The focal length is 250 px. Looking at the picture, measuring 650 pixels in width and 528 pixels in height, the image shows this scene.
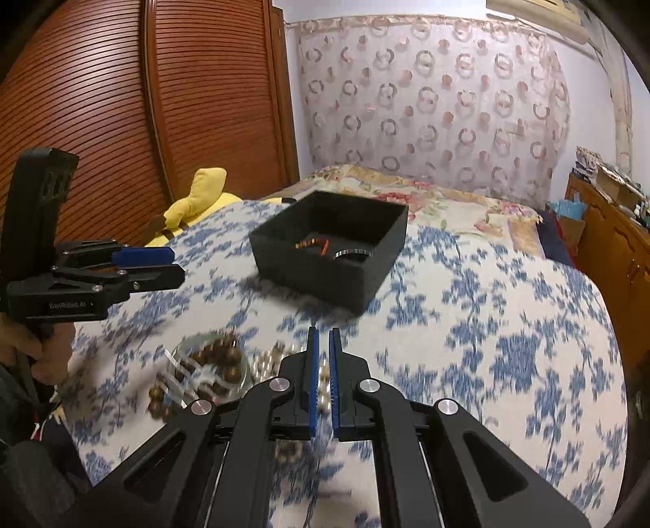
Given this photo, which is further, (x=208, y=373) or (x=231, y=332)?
(x=231, y=332)

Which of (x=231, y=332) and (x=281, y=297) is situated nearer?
(x=231, y=332)

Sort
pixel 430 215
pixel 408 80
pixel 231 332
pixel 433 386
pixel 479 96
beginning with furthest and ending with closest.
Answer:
pixel 408 80 → pixel 479 96 → pixel 430 215 → pixel 231 332 → pixel 433 386

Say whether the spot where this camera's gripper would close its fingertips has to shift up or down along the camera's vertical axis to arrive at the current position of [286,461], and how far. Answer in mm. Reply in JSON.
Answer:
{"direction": "down", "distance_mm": 84}

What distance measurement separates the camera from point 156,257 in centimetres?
18.7

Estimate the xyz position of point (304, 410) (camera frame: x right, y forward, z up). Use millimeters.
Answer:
(-6, 71, -43)

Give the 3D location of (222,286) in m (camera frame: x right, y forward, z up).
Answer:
(-0.118, 0.276, -0.014)

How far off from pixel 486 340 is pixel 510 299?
70 millimetres

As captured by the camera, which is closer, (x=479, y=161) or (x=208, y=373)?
(x=208, y=373)

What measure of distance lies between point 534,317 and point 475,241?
0.142 meters

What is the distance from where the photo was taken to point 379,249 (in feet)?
0.690

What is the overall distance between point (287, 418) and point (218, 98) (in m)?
1.175

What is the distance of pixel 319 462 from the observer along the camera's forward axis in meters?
0.126

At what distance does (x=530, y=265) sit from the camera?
246 millimetres

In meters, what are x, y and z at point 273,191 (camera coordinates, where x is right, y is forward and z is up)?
(-0.283, 1.333, 0.466)

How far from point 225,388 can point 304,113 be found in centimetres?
241.5

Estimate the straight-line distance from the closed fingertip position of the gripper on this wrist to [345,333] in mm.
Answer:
83

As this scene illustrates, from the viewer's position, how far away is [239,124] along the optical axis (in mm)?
972

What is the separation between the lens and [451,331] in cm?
19.5

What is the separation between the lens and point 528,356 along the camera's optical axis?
0.156 metres

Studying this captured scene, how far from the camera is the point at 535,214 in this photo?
0.935 meters

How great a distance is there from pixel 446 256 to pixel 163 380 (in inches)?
12.84

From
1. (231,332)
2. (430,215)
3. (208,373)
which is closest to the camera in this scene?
(208,373)

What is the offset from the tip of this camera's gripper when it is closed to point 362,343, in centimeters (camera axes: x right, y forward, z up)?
(3.0, 6.9, -2.1)

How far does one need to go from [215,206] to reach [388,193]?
0.867 meters

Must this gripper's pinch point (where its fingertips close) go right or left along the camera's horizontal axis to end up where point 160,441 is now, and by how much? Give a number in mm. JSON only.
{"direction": "left", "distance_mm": 47}

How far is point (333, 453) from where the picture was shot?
13.1cm
